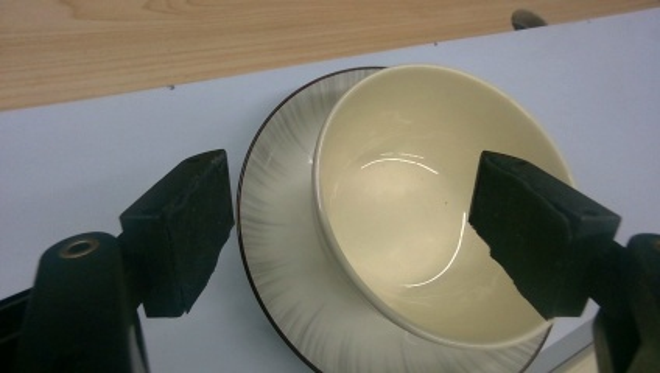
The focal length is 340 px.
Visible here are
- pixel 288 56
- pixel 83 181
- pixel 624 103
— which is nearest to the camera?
pixel 83 181

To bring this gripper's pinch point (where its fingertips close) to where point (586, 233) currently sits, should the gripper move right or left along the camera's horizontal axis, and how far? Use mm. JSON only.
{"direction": "right", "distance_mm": 49}

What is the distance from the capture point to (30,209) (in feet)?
0.530

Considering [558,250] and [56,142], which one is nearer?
[558,250]

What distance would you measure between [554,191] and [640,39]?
0.413 meters

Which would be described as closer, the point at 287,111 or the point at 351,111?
the point at 351,111

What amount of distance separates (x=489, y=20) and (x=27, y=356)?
391 millimetres

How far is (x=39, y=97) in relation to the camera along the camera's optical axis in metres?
0.198

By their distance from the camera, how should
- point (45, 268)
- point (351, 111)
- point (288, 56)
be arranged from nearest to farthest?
1. point (45, 268)
2. point (351, 111)
3. point (288, 56)

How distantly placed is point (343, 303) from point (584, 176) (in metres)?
0.220

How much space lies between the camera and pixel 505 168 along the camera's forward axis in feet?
0.306

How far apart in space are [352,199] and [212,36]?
160 millimetres

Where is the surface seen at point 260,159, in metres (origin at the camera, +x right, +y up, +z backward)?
(-0.035, 0.014, -0.172)

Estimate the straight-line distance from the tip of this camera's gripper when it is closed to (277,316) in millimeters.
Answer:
77

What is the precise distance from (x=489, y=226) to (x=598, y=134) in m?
0.261

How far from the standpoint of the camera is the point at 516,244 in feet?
0.291

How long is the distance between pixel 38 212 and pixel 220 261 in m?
0.089

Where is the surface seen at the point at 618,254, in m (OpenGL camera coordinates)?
(0.059, -0.014, -0.069)

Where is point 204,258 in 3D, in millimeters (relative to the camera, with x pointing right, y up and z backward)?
(-32, -19, -87)

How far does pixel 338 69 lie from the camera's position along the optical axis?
0.785 ft

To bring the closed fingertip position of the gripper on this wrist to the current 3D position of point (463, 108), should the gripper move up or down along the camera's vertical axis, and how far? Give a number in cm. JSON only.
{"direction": "up", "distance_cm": 3.5}

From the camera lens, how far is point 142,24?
0.234 metres

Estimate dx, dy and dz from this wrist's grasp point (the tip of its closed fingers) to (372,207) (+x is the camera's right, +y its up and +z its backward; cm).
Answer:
(2.0, -1.7, -9.2)

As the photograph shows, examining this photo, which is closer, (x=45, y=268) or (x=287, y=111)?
(x=45, y=268)

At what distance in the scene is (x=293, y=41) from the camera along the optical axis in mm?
261

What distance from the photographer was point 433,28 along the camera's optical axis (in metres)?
0.305

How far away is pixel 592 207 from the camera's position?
7.4cm
